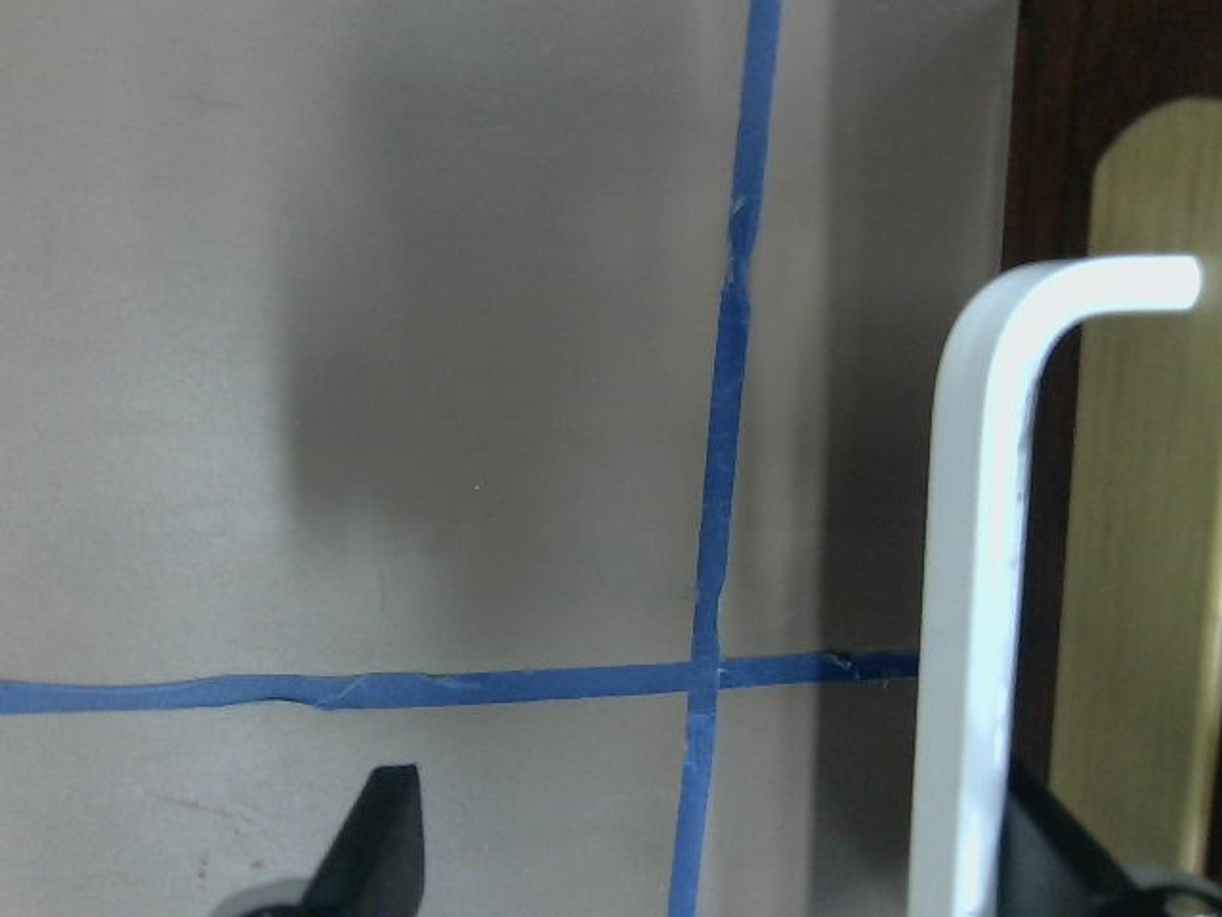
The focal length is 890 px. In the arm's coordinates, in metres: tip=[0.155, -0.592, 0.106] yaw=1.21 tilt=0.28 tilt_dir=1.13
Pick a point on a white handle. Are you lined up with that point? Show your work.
White handle: pixel (974, 575)
Where the gripper would land: (556, 603)
Gap right in the picture ≈ 0.046 m
Gap up in the picture ≈ 0.038 m
Picture right, in the arm's axes = (cos(yaw), sin(yaw)) = (cos(1.21), sin(1.21)) = (0.353, 0.936)
Picture up, in the arm's axes = (-sin(yaw), cos(yaw)) = (-0.936, 0.353)
Move = gap right × picture right + gap up × picture up = 0.046 × (0.353, 0.936) + 0.038 × (-0.936, 0.353) = (-0.019, 0.056) m
Target = tip + move = (0.155, -0.592) + (-0.019, 0.056) = (0.136, -0.536) m
Length of the move = √((-0.019)² + 0.056²) = 0.059 m
Lined up (within 0.02 m)? 0.059 ≥ 0.02, so no
